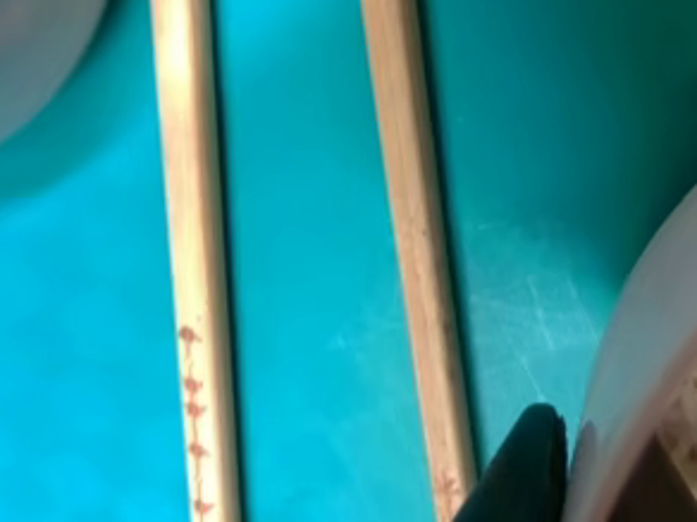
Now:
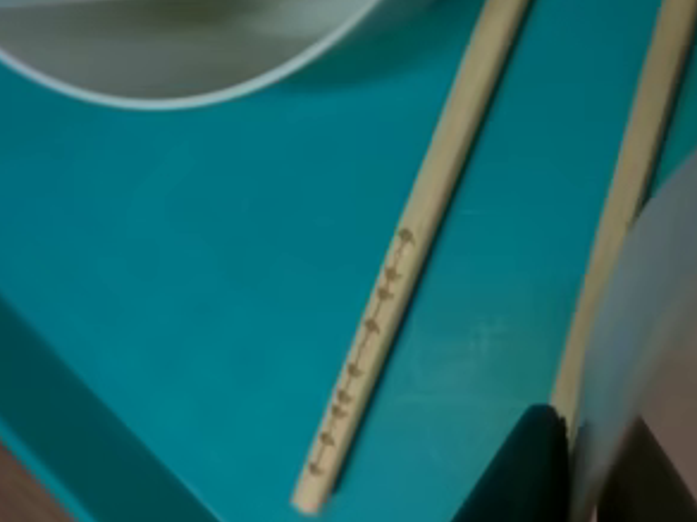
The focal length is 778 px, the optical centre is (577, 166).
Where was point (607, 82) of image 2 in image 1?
[342, 69]
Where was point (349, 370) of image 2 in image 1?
[197, 503]
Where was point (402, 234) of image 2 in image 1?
[183, 335]
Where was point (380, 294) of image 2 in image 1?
[191, 411]
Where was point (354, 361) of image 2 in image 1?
[198, 495]
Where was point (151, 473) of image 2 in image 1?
out of view
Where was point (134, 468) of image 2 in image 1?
out of view
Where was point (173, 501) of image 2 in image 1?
out of view
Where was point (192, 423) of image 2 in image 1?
out of view
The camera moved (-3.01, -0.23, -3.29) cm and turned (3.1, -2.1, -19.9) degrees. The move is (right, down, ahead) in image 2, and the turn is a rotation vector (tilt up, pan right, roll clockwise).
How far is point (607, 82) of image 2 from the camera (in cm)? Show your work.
Same point in image 1: (342, 69)
Lens distortion: small
With the camera's turn undone = (342, 69) rotated by (-3.1, 2.1, 19.9) degrees = (413, 43)
Shift in x = 413 - 607 = -194 px
Pixels from centre = 413 - 577 = -164 px
Depth = (focal length * move right - pixels from centre * move ahead) / shift = (778 * (-3.01) - (-164) * (-3.29)) / (-194) = (-2341.78 - 539.56) / (-194) = -2881.34 / (-194) = 14.9 cm
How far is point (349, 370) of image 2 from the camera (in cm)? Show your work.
Same point in image 1: (197, 503)
Lens distortion: small
With the camera's turn undone = (197, 503) rotated by (-3.1, 2.1, 19.9) degrees = (126, 400)
Shift in x = 126 - 349 = -223 px
Pixels from centre = 126 - 577 = -451 px
Depth = (focal length * move right - pixels from centre * move ahead) / shift = (778 * (-3.01) - (-451) * (-3.29)) / (-223) = (-2341.78 - 1483.79) / (-223) = -3825.57 / (-223) = 17.2 cm
